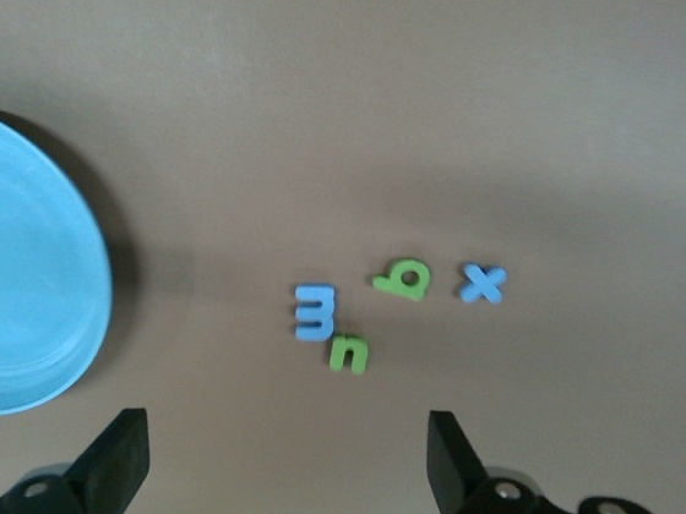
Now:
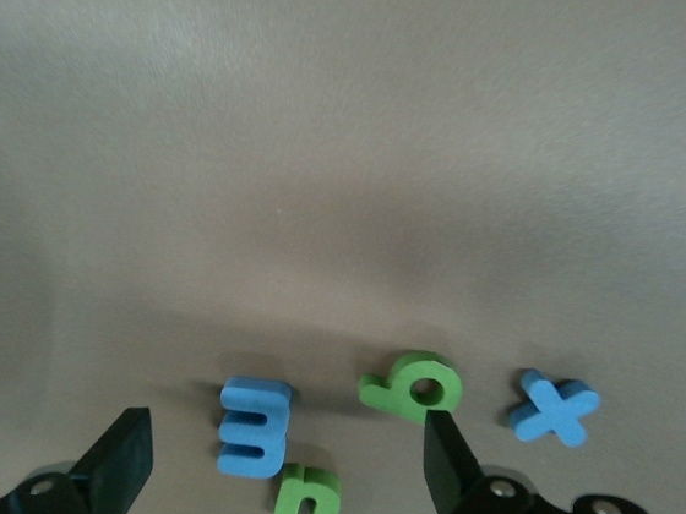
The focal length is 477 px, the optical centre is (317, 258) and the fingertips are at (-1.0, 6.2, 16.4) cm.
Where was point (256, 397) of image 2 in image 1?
[315, 292]
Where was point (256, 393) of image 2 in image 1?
[315, 289]
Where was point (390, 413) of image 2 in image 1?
[390, 292]
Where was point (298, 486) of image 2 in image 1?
[342, 342]
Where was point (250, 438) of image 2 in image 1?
[313, 316]
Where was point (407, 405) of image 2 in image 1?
[400, 287]
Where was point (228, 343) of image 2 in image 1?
[296, 263]
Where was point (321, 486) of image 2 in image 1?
[356, 340]
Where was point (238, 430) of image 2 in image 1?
[306, 312]
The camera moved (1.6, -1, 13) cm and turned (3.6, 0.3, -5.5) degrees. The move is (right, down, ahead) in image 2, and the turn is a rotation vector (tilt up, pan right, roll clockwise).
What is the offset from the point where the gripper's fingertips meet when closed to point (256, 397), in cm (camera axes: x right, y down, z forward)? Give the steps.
Match in image 1: (315, 292)
Lens distortion: small
Corrected for the turn = (315, 292) rotated by (-3.6, -0.3, 5.5) degrees = (308, 322)
Shift in y = 322 − 397 = -75 px
Pixels from centre = 322 − 258 = 64 px
Depth = (focal length × move down − pixels from centre × move ahead) ÷ shift = (477 × (-1) − 64 × 13) ÷ (-75) = (-477 − 832) ÷ (-75) = -1309 ÷ (-75) = 17.5 cm
Right of the camera = (x − centre x) × depth ÷ focal length = (256 − 317) × 17.5 ÷ 477 = -2.2 cm
Down from the camera = (y − centre y) × depth ÷ focal length = (397 − 258) × 17.5 ÷ 477 = 5.1 cm
From the fingertips = (right, down, depth) − fingertips = (-2.2, 5.1, 17.5) − (-1.0, 6.2, 16.4) = (-1.2, -1.1, 1.1) cm
Between the fingers? maybe
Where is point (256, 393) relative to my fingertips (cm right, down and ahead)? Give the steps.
Match in image 1: (315, 289)
Lens distortion: small
Corrected for the turn = (315, 289) rotated by (-3.6, -0.3, 5.5) degrees = (308, 319)
Shift in y = 319 − 393 = -74 px
Pixels from centre = 319 − 258 = 61 px
Depth = (focal length × move down − pixels from centre × move ahead) ÷ shift = (477 × (-1) − 61 × 13) ÷ (-74) = (-477 − 793) ÷ (-74) = -1270 ÷ (-74) = 17.2 cm
Right of the camera = (x − centre x) × depth ÷ focal length = (256 − 317) × 17.2 ÷ 477 = -2.2 cm
Down from the camera = (y − centre y) × depth ÷ focal length = (393 − 258) × 17.2 ÷ 477 = 4.9 cm
From the fingertips = (right, down, depth) − fingertips = (-2.2, 4.9, 17.2) − (-1.0, 6.2, 16.4) = (-1.2, -1.3, 0.8) cm
Between the fingers? maybe
